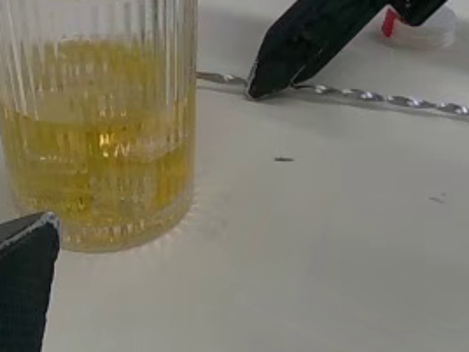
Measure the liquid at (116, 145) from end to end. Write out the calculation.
Physical size ≈ 6.4 cm
Opposite edges: (4, 145), (193, 145)
Apparent size = 193 - 4 = 189 px
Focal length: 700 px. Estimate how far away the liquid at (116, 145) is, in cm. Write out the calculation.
Distance from the camera = focal length × physical size / apparent size = 700 × 6.4 / 189 = 23.7 cm
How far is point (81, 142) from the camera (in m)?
0.222
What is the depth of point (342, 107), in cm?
32.3
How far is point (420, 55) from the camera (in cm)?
36.7
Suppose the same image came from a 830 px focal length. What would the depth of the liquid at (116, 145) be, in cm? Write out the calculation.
Distance from the camera = focal length × physical size / apparent size = 830 × 6.4 / 189 = 28.1 cm
